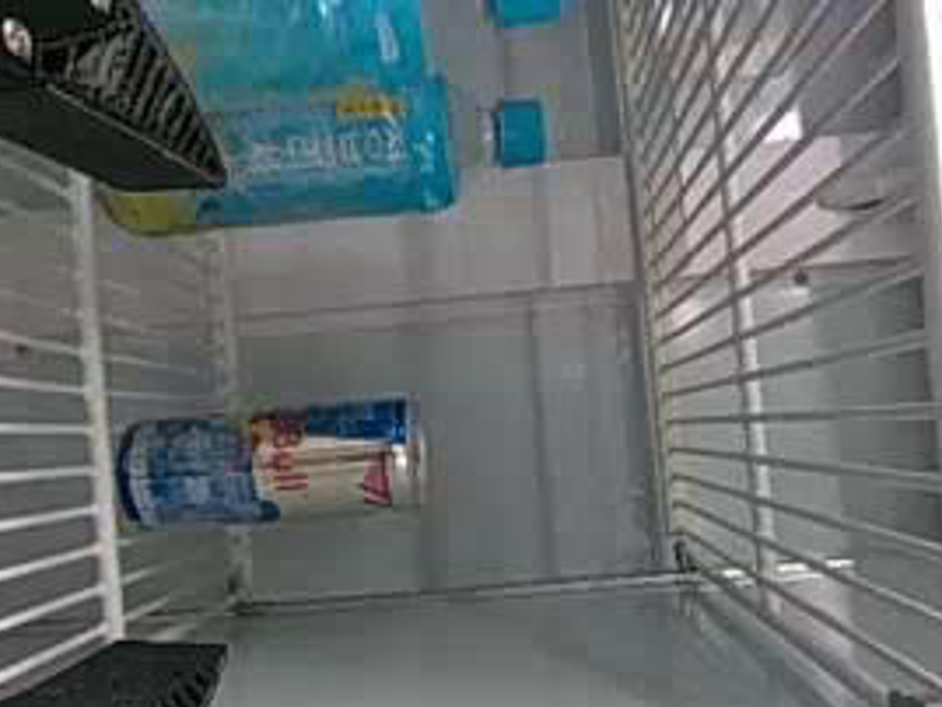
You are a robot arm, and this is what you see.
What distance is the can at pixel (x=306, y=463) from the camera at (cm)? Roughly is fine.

33 centimeters

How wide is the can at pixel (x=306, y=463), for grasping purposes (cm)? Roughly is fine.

5 centimeters

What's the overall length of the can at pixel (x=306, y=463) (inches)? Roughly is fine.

5 inches

